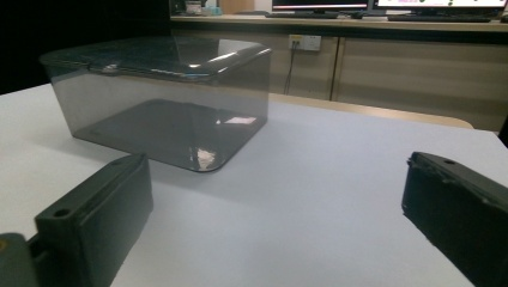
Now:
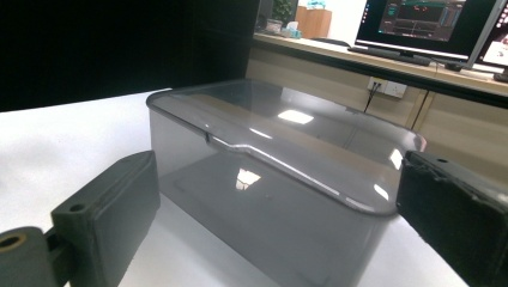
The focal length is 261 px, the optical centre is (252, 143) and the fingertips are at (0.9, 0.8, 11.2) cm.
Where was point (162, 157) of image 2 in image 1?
[72, 113]
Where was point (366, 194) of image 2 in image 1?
[202, 69]
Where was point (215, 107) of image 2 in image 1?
[99, 52]
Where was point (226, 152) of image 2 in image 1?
[107, 78]
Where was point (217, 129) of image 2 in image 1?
[95, 61]
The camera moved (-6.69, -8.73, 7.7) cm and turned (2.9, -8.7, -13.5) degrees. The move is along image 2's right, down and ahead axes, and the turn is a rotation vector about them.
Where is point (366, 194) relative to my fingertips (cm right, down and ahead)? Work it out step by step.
Match in image 1: (202, 69)
Lens distortion: small
With the camera's turn undone = (202, 69) rotated by (-2.9, 8.7, 13.5) degrees = (259, 79)
Parallax in y = 79 - 194 = -115 px
Pixels from centre = 79 - 143 = -64 px
Depth = (focal length × move down - pixels from centre × move ahead) / parallax = (261 × (-8.73) - (-64) × 7.7) / (-115) = (-2278.53 - (-492.8)) / (-115) = -1785.73 / (-115) = 15.5 cm
Right of the camera = (x - centre x) × depth / focal length = (366 - 252) × 15.5 / 261 = 6.8 cm
Down from the camera = (y - centre y) × depth / focal length = (194 - 143) × 15.5 / 261 = 3.0 cm
From the fingertips = (right, down, depth) - fingertips = (6.8, 3.0, 15.5) - (0.9, 0.8, 11.2) = (5.9, 2.2, 4.3) cm
Between the fingers? no
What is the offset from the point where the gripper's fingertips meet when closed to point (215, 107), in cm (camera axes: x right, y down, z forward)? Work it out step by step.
Match in image 1: (99, 52)
Lens distortion: small
With the camera's turn undone = (99, 52) rotated by (-2.9, 8.7, 13.5) degrees = (171, 46)
Parallax in y = 46 - 107 = -61 px
Pixels from centre = 46 - 143 = -97 px
Depth = (focal length × move down - pixels from centre × move ahead) / parallax = (261 × (-8.73) - (-97) × 7.7) / (-61) = (-2278.53 - (-746.9)) / (-61) = -1531.63 / (-61) = 25.1 cm
Right of the camera = (x - centre x) × depth / focal length = (215 - 252) × 25.1 / 261 = -3.6 cm
Down from the camera = (y - centre y) × depth / focal length = (107 - 143) × 25.1 / 261 = -3.5 cm
From the fingertips = (right, down, depth) - fingertips = (-3.6, -3.5, 25.1) - (0.9, 0.8, 11.2) = (-4.5, -4.3, 13.9) cm
Between the fingers? no
